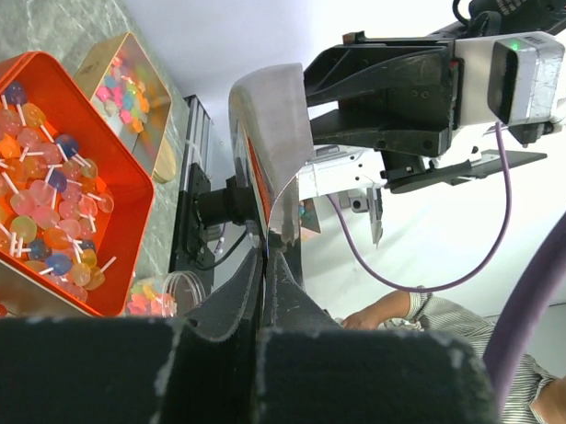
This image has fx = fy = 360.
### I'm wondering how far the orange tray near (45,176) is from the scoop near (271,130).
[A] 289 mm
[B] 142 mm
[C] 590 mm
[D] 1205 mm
[A] 289 mm

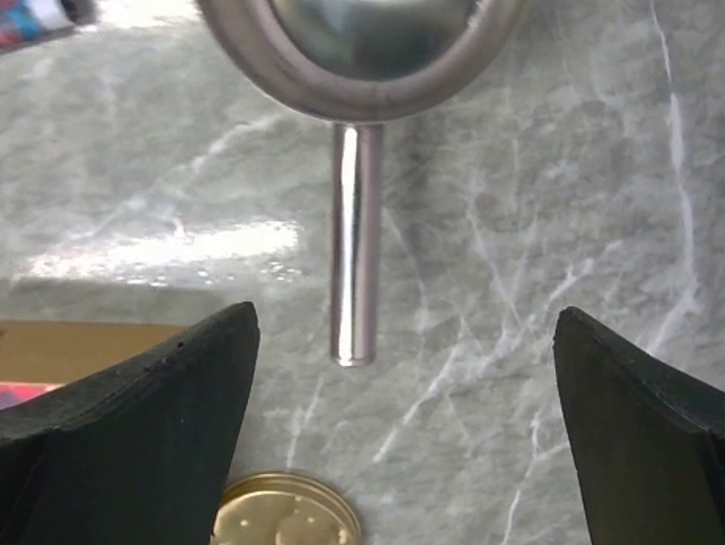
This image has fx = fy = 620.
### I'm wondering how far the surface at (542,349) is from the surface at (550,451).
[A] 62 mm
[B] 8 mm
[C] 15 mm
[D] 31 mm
[A] 62 mm

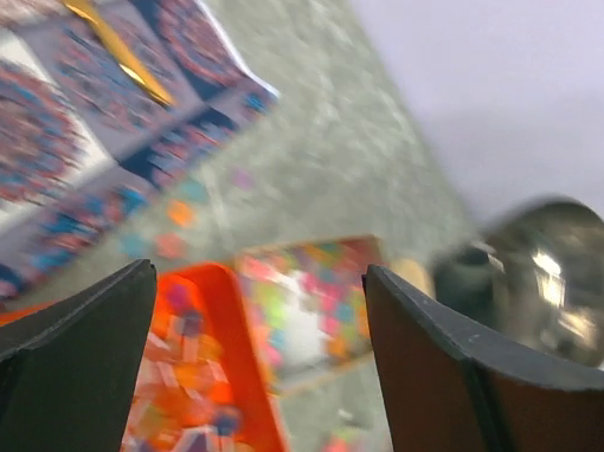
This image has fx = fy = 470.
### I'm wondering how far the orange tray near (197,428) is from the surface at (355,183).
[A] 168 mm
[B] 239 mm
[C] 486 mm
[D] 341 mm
[D] 341 mm

